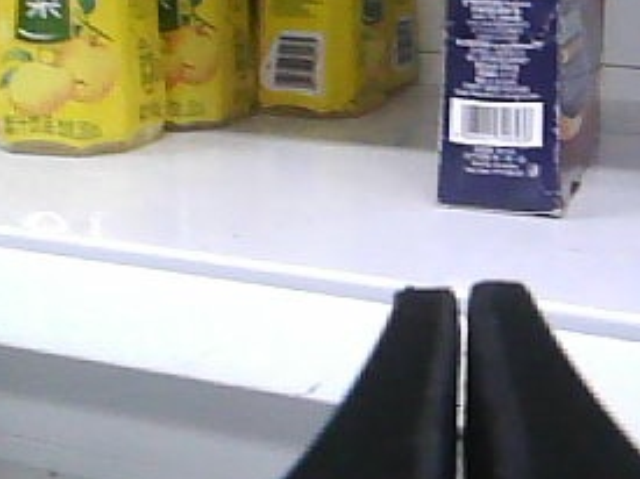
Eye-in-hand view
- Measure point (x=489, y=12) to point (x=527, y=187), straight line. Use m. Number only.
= 0.061
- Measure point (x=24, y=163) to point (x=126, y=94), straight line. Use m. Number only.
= 0.047
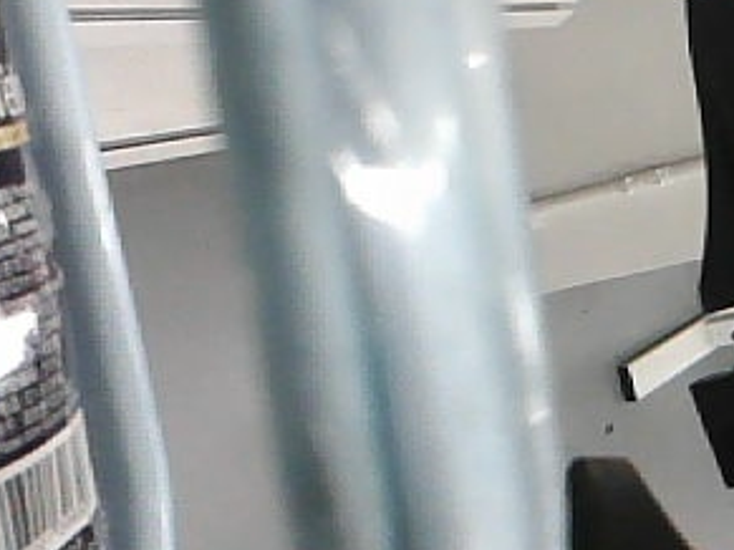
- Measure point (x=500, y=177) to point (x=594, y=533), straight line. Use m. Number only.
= 0.043
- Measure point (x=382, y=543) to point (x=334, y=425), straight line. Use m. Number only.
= 0.007
